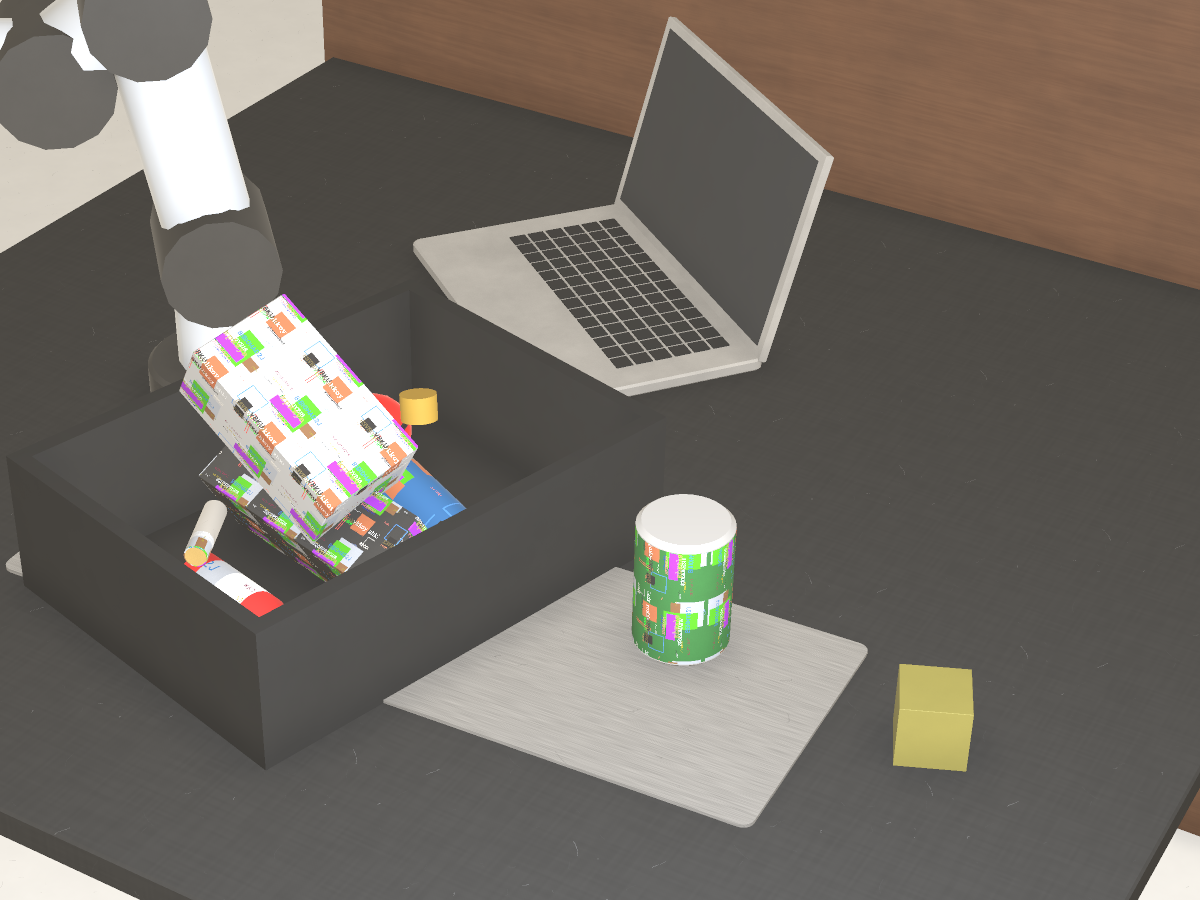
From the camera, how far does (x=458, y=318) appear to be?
6.420 ft

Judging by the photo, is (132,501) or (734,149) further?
(734,149)

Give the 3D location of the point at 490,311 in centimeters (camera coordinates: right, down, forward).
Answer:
(-10.1, -12.8, 218.1)

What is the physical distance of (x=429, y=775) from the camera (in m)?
1.657

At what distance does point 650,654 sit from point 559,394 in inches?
9.81

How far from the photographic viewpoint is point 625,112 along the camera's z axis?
251.3 centimetres

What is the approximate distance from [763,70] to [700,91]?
0.198 metres

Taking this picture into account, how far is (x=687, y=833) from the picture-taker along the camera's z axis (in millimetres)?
1613

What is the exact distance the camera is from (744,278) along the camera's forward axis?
2.144 m

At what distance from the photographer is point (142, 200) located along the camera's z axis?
2378mm

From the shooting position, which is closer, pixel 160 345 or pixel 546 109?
pixel 160 345

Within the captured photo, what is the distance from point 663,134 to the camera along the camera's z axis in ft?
7.491

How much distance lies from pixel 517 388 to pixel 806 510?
0.843ft

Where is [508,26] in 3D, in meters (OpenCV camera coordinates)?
(-0.098, -0.454, 2.538)

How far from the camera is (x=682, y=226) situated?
224.6cm

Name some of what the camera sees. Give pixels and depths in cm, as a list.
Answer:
- cube (933, 717): 164.9 cm
- cylinder (418, 406): 186.7 cm

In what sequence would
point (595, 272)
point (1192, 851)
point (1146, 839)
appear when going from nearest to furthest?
point (1146, 839) → point (595, 272) → point (1192, 851)

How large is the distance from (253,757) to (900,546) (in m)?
0.557
